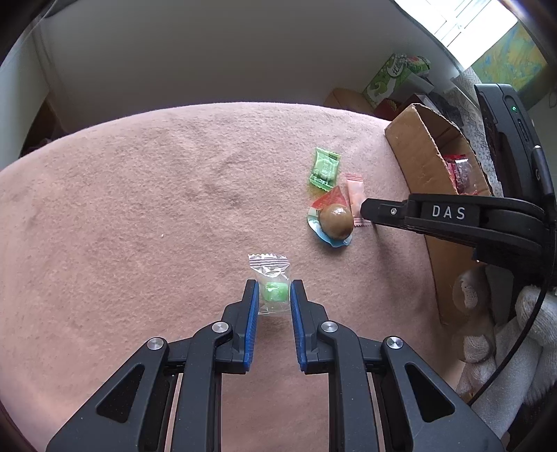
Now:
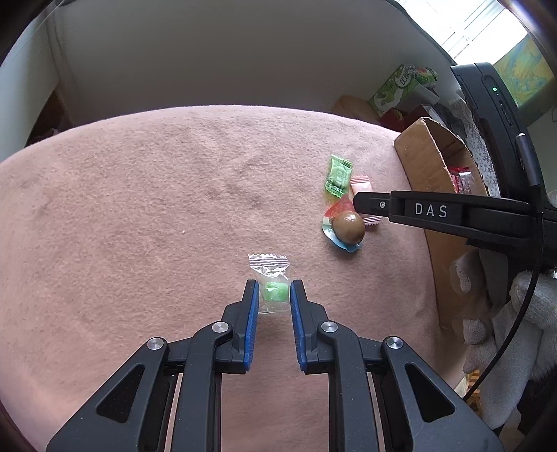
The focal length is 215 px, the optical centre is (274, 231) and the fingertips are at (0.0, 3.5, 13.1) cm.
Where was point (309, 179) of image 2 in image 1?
[292, 174]
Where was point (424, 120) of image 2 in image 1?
[415, 106]
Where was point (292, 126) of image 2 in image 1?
[274, 120]
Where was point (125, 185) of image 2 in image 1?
[107, 192]
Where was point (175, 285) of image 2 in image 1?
[156, 289]
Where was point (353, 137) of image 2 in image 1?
[340, 128]
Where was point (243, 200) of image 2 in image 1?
[221, 199]
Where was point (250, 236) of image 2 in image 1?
[229, 237]
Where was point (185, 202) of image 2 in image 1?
[163, 205]
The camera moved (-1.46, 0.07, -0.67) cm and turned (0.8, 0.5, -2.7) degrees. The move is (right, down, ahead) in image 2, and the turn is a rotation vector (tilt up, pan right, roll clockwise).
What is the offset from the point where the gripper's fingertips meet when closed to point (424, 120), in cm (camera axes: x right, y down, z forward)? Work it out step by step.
Match in image 1: (415, 106)
Lens distortion: too large to triangulate
Depth by eye ≈ 19.1 cm
Right of the camera ≈ 18.7 cm
Down from the camera ≈ -13.9 cm
Offset = (right, down, depth) - fingertips = (18.7, -13.9, 19.1) - (0.0, 3.5, 13.1) = (18.7, -17.4, 6.0) cm
Between the fingers? no
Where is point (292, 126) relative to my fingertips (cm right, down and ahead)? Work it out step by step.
Match in image 1: (274, 120)
Lens distortion: too large to triangulate
Depth by eye ≈ 18.9 cm
Right of the camera ≈ 1.7 cm
Down from the camera ≈ -10.1 cm
Offset = (right, down, depth) - fingertips = (1.7, -10.1, 18.9) - (0.0, 3.5, 13.1) = (1.7, -13.6, 5.8) cm
Between the fingers? no
